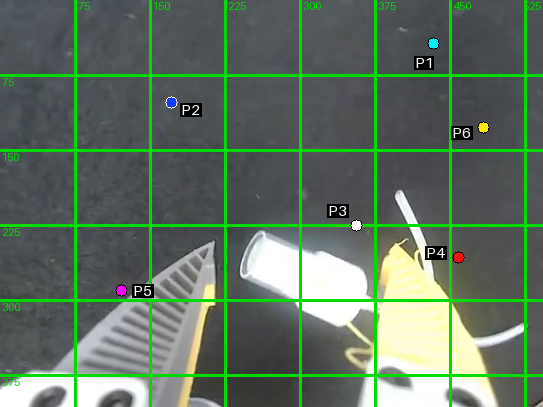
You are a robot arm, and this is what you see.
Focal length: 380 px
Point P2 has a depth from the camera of 129mm.
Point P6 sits 151mm from the camera.
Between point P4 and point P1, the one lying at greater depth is point P4.
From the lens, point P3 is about 154mm away.
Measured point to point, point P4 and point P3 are 52mm apart.
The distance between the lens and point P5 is 150mm.
